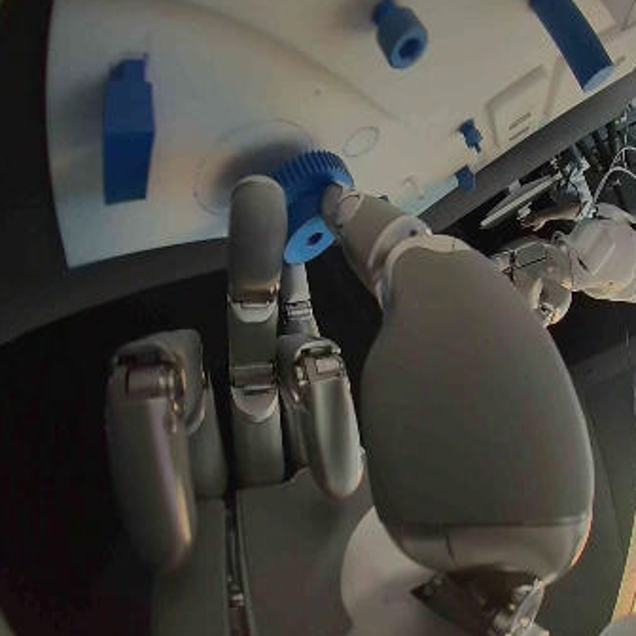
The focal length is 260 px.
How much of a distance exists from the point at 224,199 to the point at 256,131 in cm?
4.2

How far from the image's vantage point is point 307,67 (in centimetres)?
7.9

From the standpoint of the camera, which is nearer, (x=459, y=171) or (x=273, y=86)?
(x=273, y=86)

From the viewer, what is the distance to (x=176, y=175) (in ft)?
0.322

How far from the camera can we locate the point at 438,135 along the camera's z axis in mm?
162

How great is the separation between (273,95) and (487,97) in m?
0.155

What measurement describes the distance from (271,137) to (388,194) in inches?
6.16

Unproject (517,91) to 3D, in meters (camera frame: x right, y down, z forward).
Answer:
(0.140, -0.135, 0.119)

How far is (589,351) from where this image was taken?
178.2 centimetres

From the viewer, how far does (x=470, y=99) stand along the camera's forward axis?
128 millimetres

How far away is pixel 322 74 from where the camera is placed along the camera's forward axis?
84 mm

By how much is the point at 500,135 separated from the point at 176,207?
270 mm

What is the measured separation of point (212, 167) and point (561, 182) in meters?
1.830

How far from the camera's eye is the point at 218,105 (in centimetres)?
7.9

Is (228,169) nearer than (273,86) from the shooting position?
No

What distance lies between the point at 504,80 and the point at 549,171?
1.668 meters

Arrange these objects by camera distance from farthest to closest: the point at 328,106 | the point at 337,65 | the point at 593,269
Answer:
the point at 593,269, the point at 328,106, the point at 337,65

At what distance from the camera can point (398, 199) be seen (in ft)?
0.842

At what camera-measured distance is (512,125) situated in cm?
16.5

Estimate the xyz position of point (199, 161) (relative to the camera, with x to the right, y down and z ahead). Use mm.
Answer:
(-53, -53, 99)

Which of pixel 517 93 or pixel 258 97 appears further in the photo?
pixel 517 93

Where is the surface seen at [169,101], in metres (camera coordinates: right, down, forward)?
(-0.052, -0.056, 0.067)

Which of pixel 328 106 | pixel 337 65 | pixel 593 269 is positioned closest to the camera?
pixel 337 65
